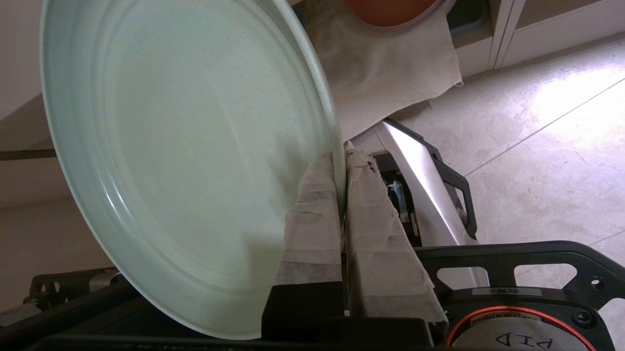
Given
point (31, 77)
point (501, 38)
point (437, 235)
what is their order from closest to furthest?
1. point (31, 77)
2. point (501, 38)
3. point (437, 235)

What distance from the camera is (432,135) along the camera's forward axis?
1.010 metres

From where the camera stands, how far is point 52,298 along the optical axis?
500 mm

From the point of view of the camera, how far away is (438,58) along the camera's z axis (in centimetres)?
57.5

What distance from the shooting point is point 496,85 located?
2.965 ft

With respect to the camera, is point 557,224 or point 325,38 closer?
point 325,38

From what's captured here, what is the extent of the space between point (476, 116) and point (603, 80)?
300 mm

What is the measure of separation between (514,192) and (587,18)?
1.636 feet

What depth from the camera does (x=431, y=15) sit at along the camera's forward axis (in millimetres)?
499

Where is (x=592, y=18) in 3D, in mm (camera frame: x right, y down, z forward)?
(518, -297, 583)

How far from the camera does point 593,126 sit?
2.725 ft

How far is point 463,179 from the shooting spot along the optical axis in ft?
2.592

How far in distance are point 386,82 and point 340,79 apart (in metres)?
0.095

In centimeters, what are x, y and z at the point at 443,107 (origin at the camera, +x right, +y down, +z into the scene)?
(40.0, -21.8, 98.2)

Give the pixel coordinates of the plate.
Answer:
(186,146)

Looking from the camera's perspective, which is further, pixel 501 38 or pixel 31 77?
pixel 501 38

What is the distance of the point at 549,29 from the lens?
0.582 metres

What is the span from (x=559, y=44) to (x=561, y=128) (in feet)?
0.793
